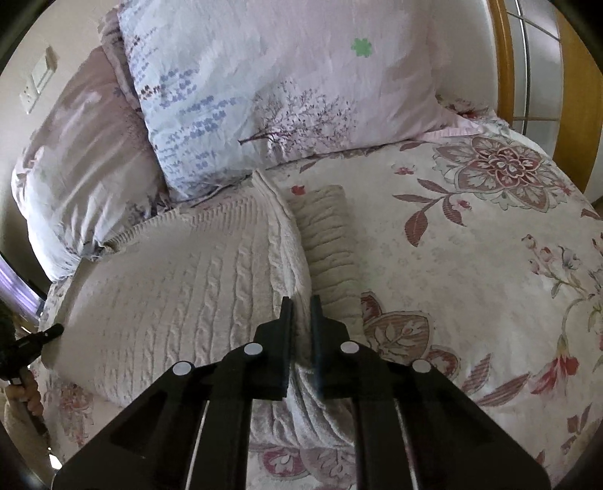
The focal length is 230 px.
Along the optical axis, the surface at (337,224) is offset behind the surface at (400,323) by 0.046m.
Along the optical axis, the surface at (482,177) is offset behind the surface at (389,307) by 0.044m.
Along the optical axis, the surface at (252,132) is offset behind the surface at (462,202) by 0.070m.
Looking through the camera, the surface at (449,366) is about 0.102m away.
